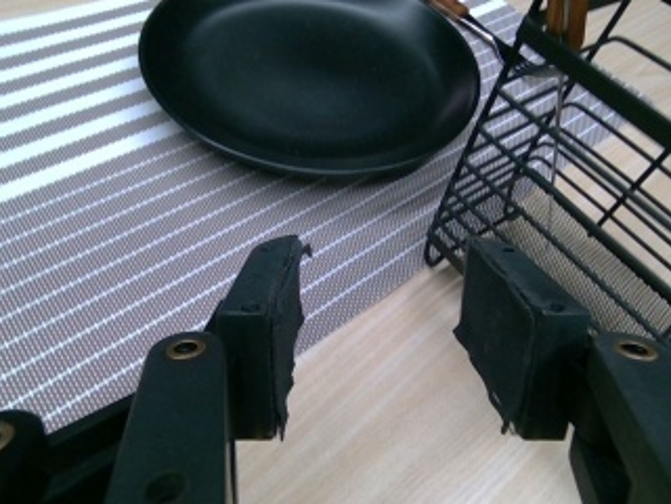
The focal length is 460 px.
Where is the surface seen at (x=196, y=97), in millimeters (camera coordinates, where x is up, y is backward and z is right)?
(91, -269, -82)

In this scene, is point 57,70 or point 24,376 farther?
point 57,70

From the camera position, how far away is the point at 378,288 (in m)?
0.228

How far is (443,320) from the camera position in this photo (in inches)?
8.79

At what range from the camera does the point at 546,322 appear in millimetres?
73

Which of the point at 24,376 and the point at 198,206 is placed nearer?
the point at 24,376

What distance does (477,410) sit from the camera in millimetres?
202

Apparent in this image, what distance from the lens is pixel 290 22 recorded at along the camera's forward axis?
32.5 centimetres

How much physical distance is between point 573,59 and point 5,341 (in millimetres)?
236

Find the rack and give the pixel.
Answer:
(634, 179)

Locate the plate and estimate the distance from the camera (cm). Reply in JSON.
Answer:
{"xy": [311, 80], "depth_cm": 29.8}

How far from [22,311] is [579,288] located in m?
0.271

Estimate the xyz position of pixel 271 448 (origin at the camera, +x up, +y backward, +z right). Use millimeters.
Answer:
(-79, -184, -26)

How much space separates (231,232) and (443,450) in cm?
14.4

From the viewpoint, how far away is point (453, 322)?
0.223 metres

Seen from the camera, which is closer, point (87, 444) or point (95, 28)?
point (87, 444)

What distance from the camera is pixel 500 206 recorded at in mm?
261

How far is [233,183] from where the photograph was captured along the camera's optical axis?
252mm

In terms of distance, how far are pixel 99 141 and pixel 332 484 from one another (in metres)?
0.217
